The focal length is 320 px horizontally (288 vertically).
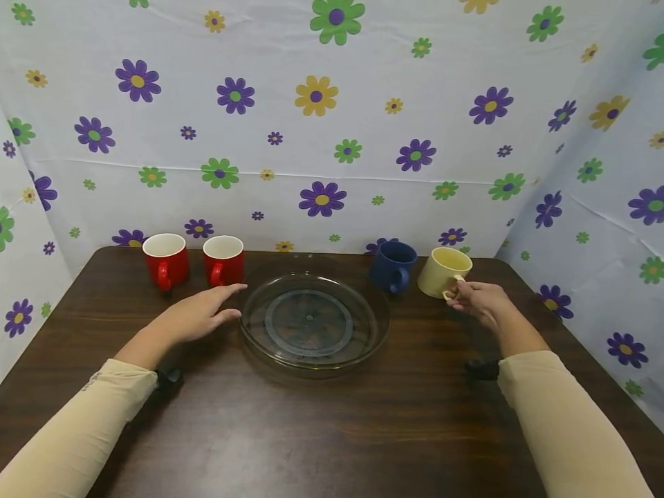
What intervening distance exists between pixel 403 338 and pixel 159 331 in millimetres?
427

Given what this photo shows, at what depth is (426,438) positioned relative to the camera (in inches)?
18.84

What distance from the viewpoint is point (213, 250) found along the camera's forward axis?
59.8 cm

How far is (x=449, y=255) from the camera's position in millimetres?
700

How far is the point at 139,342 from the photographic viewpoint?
1.300ft

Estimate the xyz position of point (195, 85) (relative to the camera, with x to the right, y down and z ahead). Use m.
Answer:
(-0.223, -0.295, 0.499)

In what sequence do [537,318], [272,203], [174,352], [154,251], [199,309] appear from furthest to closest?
[537,318] > [272,203] > [154,251] > [174,352] > [199,309]

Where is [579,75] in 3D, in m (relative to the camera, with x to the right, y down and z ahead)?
(0.416, -0.329, 0.608)

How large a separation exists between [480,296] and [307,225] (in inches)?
14.48

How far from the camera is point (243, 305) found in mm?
600

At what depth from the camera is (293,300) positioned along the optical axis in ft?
2.151

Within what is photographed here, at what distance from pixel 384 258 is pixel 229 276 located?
0.314 meters

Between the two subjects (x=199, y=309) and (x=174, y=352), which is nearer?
(x=199, y=309)

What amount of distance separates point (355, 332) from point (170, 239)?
1.328 feet

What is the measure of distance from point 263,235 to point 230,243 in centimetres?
12.6

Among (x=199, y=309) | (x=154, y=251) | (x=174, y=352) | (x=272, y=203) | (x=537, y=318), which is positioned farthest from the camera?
(x=537, y=318)

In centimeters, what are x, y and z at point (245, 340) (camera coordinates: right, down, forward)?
(-15.3, 18.0, 55.4)

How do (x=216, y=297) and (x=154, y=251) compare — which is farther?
(x=154, y=251)

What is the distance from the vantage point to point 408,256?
2.252 ft

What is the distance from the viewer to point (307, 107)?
0.542 meters

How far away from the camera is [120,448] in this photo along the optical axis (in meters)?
0.386

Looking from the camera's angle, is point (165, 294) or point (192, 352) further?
point (165, 294)

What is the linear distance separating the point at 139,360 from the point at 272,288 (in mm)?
279
